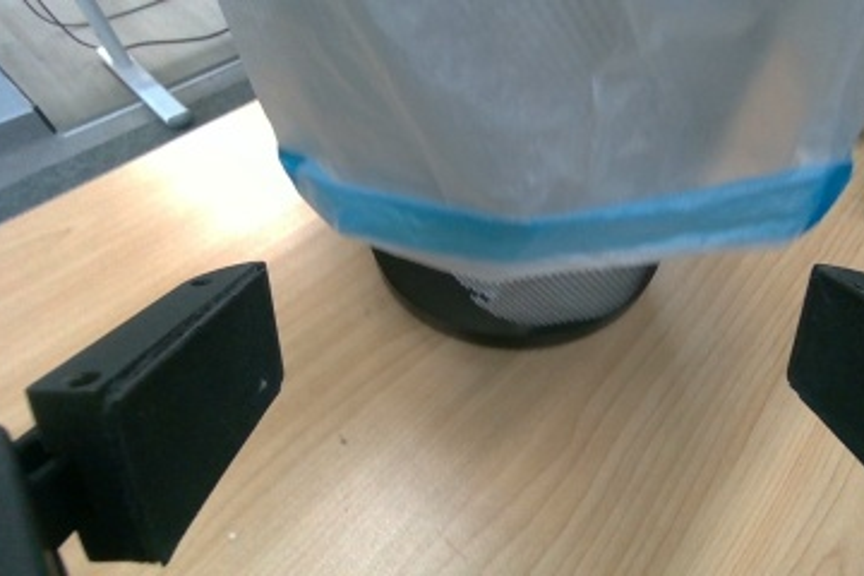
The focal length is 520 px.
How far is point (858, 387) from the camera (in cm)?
7.9
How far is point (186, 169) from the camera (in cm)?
38.8
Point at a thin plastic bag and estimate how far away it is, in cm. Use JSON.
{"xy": [522, 138], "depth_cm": 14.0}
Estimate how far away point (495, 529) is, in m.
0.24
